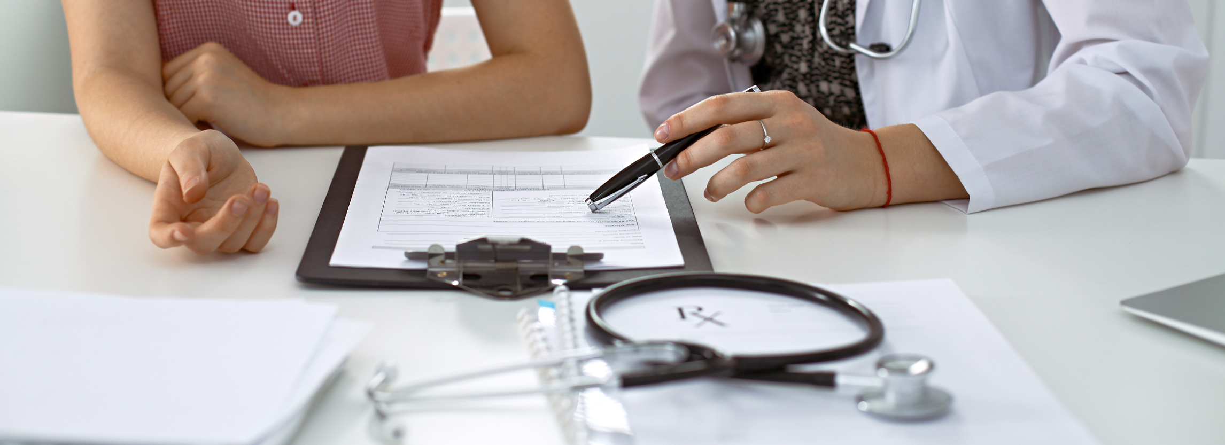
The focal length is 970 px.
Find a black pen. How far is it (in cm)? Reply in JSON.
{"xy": [644, 168], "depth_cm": 60.4}
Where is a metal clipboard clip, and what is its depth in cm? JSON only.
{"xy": [502, 266], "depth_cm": 51.5}
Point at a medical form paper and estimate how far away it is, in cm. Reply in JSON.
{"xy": [501, 205], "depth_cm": 63.0}
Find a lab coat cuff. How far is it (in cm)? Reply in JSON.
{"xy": [959, 164], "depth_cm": 65.3}
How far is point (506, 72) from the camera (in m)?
0.877
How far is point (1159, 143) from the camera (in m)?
0.694
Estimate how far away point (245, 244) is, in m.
0.556
